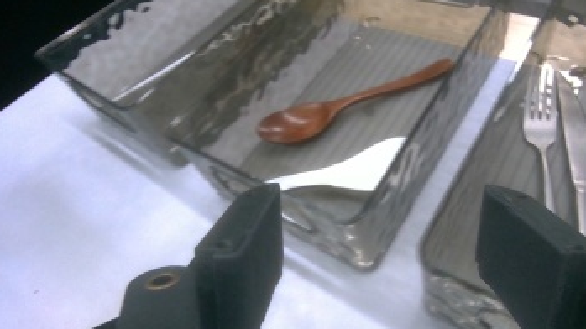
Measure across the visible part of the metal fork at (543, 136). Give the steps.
Real size ≈ 2.0 cm
Opposite edges: (526, 136), (554, 136)
Size in the image = 554 − 526 = 28 px
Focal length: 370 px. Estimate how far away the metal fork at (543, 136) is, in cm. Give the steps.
Distance from the camera = focal length × real size / size in the image = 370 × 2.0 / 28 = 26.4 cm
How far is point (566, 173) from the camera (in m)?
0.26
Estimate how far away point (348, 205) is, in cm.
27.2
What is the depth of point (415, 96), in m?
0.32
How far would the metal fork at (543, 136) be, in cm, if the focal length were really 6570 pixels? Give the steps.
Distance from the camera = focal length × real size / size in the image = 6570 × 2.0 / 28 = 469.3 cm
